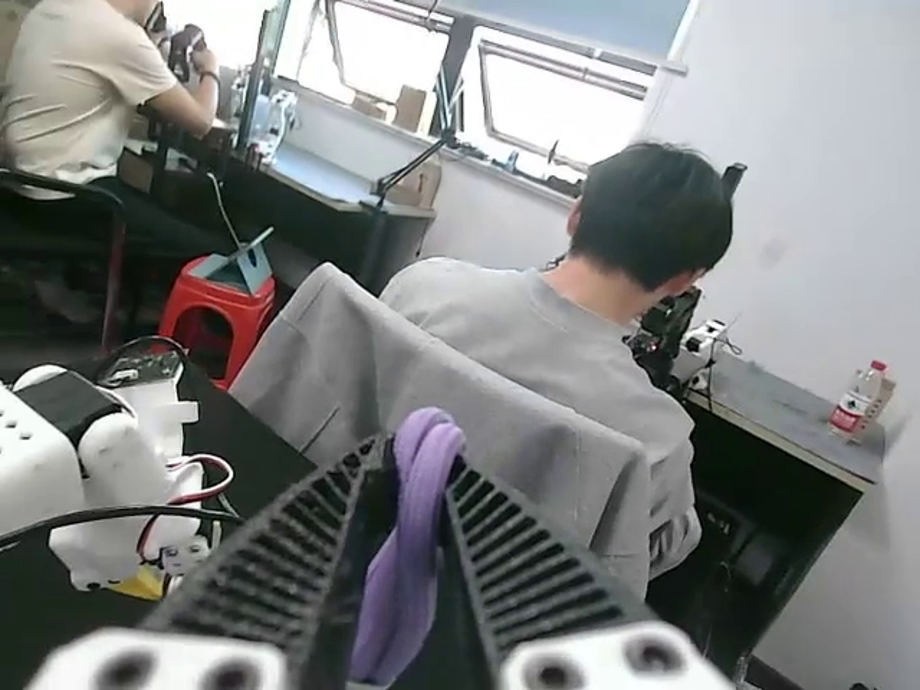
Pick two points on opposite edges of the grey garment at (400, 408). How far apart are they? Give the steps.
Actual size ≈ 52.6 cm
Opposite edges: (267, 331), (647, 551)
Apparent size = sqrt((647 - 267)^2 + (551 - 331)^2) = 439 px
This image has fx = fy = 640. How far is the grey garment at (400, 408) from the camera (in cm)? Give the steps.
Depth = focal length * actual size / apparent size = 640 * 52.6 / 439 = 76.7 cm
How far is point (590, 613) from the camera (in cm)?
8.6
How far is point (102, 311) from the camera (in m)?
2.038
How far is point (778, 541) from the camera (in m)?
1.839
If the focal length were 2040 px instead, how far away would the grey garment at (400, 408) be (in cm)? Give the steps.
Depth = focal length * actual size / apparent size = 2040 * 52.6 / 439 = 244.4 cm
